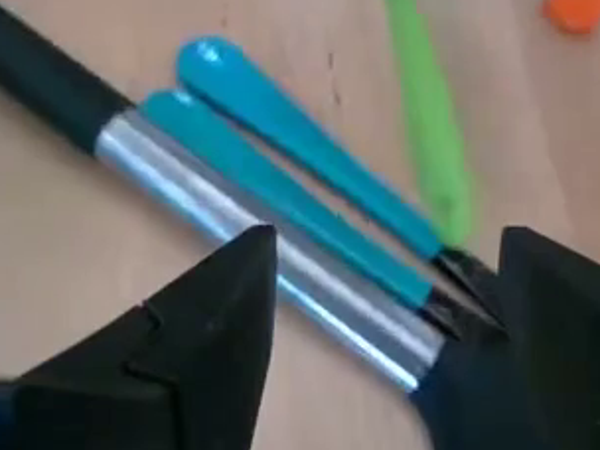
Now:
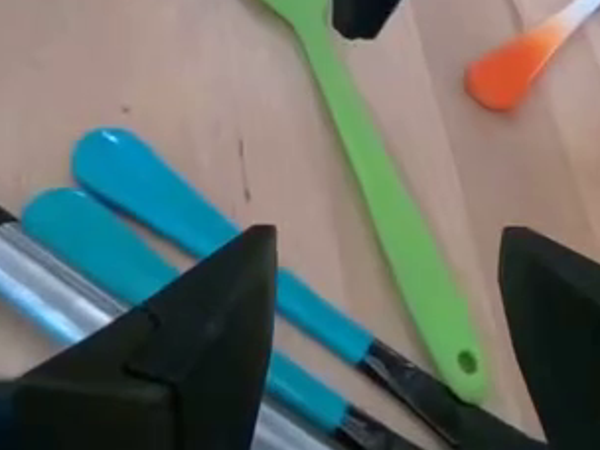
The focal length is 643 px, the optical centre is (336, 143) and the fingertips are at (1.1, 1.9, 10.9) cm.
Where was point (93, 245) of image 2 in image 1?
[201, 133]
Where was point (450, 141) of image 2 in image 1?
[527, 60]
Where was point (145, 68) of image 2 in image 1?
out of view
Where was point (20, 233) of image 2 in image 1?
[139, 117]
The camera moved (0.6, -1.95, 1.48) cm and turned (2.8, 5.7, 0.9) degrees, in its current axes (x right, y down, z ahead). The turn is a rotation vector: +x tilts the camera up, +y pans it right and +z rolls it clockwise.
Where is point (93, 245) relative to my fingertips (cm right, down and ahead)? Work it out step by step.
Match in image 1: (201, 133)
Lens distortion: small
Without the rotation = (201, 133) rotated by (-2.8, -5.7, -0.9) degrees = (133, 167)
Parallax in y = 167 − 245 = -78 px
Pixels from centre = 167 − 143 = 24 px
Depth = (focal length × move down − pixels from centre × move ahead) ÷ parallax = (643 × (-1.95) − 24 × 1.48) ÷ (-78) = (-1253.85 − 35.52) ÷ (-78) = -1289.37 ÷ (-78) = 16.5 cm
Right of the camera = (x − centre x) × depth ÷ focal length = (93 − 336) × 16.5 ÷ 643 = -6.2 cm
Down from the camera = (y − centre y) × depth ÷ focal length = (245 − 143) × 16.5 ÷ 643 = 2.6 cm
Offset = (right, down, depth) − fingertips = (-6.2, 2.6, 16.5) − (1.1, 1.9, 10.9) = (-7.3, 0.7, 5.6) cm
Is that point where the fingertips would close? no
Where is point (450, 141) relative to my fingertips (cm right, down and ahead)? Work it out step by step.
Match in image 1: (527, 60)
Lens distortion: small
Without the rotation = (527, 60) rotated by (-2.8, -5.7, -0.9) degrees = (457, 91)
Parallax in y = 91 − 141 = -50 px
Pixels from centre = 91 − 143 = -52 px
Depth = (focal length × move down − pixels from centre × move ahead) ÷ parallax = (643 × (-1.95) − (-52) × 1.48) ÷ (-50) = (-1253.85 − (-76.96)) ÷ (-50) = -1176.89 ÷ (-50) = 23.5 cm
Right of the camera = (x − centre x) × depth ÷ focal length = (450 − 336) × 23.5 ÷ 643 = 4.2 cm
Down from the camera = (y − centre y) × depth ÷ focal length = (141 − 143) × 23.5 ÷ 643 = -0.1 cm
Offset = (right, down, depth) − fingertips = (4.2, -0.1, 23.5) − (1.1, 1.9, 10.9) = (3.1, -2.0, 12.6) cm
Is that point where the fingertips would close? no
